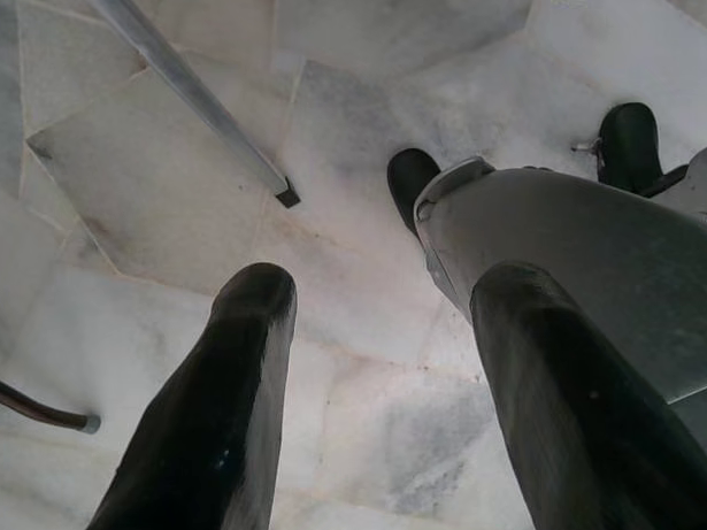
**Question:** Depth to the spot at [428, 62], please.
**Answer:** 0.548 metres.

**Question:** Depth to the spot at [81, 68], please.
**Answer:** 0.554 metres.

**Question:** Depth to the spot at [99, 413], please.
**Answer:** 0.645 metres.

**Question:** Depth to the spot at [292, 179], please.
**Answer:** 0.577 metres.

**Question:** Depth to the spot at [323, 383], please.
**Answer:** 0.633 metres.

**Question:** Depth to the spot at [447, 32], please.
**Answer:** 0.541 metres.

